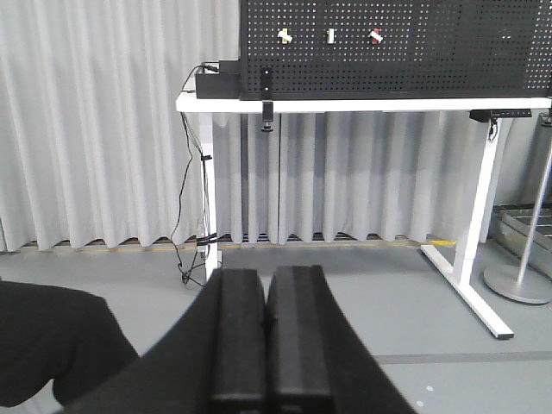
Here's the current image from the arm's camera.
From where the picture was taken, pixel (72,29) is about 69.6 inches away.
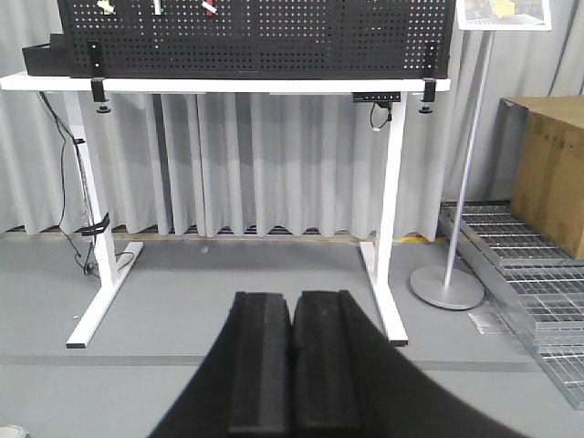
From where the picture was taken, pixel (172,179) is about 79.8 inches away.
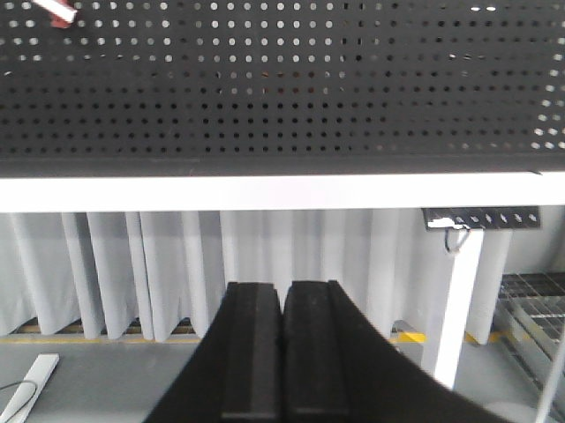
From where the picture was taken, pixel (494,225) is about 19.5 inches away.
